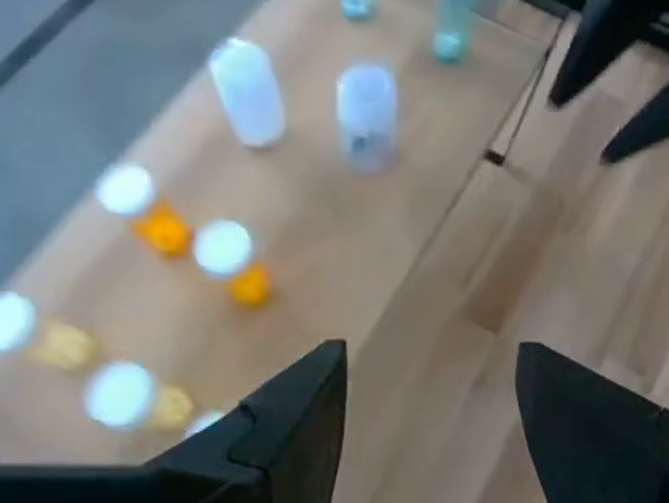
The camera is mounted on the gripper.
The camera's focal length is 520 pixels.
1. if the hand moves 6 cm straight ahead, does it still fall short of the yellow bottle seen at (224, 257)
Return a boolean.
True
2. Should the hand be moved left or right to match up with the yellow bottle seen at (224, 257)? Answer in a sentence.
The yellow bottle seen at (224, 257) is positioned to the gripper's left.
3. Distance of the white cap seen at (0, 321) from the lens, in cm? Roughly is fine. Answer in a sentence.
Relative to the camera, the white cap seen at (0, 321) sits at a depth of 22 cm.
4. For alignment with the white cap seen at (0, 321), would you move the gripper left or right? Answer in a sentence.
The side of the gripper that the white cap seen at (0, 321) is on is the left.
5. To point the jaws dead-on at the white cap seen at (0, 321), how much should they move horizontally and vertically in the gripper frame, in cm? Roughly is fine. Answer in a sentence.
To center the white cap seen at (0, 321) on the tool axis, the gripper moves 18 cm left and 4 cm down.
